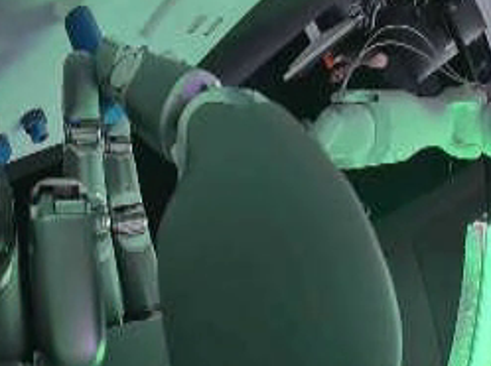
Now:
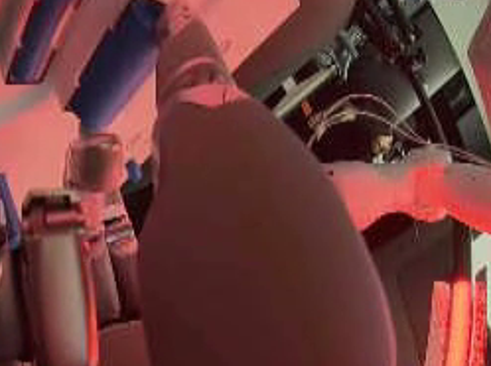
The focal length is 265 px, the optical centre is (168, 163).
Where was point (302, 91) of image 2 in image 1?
[325, 42]
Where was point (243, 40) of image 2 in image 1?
out of view
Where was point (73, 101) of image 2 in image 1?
out of view
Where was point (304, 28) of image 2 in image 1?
out of view
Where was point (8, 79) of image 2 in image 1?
out of view
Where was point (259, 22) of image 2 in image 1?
out of view
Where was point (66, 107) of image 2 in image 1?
out of view
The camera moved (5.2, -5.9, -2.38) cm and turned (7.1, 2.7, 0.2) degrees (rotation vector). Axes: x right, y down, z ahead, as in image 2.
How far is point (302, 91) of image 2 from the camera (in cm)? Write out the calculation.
In image 1: (325, 42)
Lens distortion: too large to triangulate
Estimated depth ~ 149.3 cm
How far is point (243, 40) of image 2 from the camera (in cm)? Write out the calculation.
In image 1: out of view, so can't triangulate
Estimated depth ~ 24.4 cm
